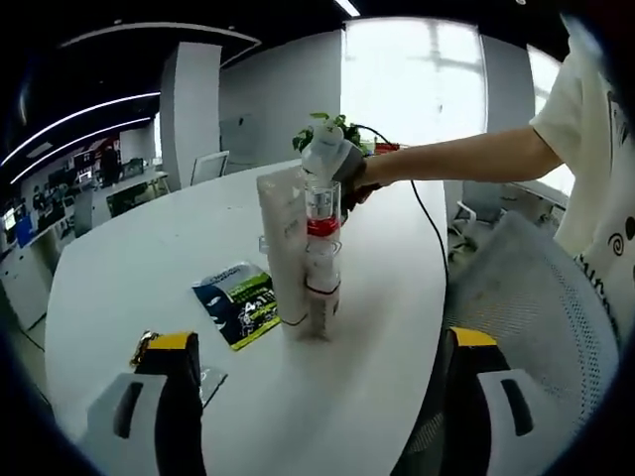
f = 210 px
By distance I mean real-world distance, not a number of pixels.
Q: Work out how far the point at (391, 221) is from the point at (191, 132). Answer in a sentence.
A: The 3D distance between the point at (391, 221) and the point at (191, 132) comes to 2822 mm.
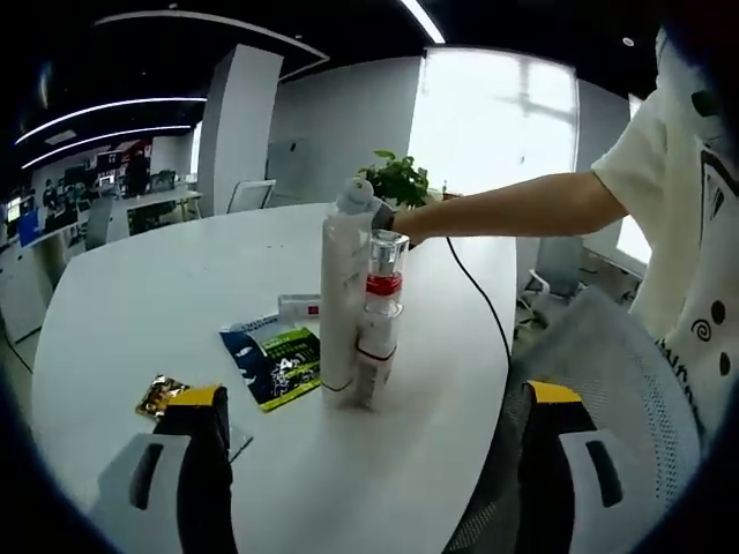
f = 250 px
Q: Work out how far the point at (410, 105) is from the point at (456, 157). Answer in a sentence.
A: The 3D distance between the point at (410, 105) and the point at (456, 157) comes to 799 mm.
